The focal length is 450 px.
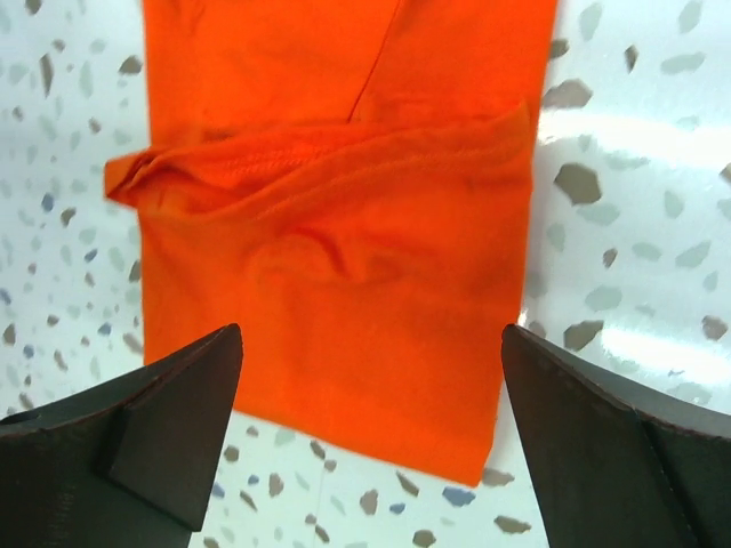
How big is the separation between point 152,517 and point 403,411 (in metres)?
0.16

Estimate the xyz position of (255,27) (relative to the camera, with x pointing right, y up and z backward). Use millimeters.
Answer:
(-59, 126, -221)

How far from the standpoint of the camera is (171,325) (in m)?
0.29

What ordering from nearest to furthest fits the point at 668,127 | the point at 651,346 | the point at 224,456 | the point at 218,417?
the point at 218,417
the point at 668,127
the point at 651,346
the point at 224,456

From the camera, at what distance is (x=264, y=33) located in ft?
0.72

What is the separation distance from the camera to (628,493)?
7.5 centimetres

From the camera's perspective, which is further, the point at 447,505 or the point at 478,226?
the point at 447,505

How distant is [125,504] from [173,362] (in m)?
0.03

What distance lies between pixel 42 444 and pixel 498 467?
0.23m

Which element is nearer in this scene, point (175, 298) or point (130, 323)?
point (175, 298)

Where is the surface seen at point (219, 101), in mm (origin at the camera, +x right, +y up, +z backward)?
(-83, 97, -239)

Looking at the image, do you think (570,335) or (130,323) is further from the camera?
(130,323)

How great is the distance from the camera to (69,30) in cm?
28.6

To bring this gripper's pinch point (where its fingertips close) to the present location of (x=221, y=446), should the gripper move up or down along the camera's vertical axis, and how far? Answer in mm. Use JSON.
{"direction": "down", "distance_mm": 30}

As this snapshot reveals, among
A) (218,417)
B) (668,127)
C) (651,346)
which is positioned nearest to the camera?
(218,417)

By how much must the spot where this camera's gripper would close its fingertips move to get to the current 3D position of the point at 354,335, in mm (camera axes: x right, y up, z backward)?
(-9, -11, -92)

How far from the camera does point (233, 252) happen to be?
264mm

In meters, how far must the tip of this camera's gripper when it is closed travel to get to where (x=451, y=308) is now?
0.08

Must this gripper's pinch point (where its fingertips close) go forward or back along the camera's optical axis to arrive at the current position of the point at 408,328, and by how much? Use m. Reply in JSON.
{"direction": "forward", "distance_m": 0.079}

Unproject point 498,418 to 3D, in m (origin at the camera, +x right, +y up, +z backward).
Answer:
(0.066, -0.073, -0.238)

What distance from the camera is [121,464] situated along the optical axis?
78 mm

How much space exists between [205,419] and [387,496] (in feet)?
0.65

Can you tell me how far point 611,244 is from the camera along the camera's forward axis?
199 millimetres

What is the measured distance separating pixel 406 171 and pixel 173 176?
0.12 meters

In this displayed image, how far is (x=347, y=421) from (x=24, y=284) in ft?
1.01

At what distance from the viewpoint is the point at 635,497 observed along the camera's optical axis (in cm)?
7.3

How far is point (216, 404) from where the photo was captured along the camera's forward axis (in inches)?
4.90
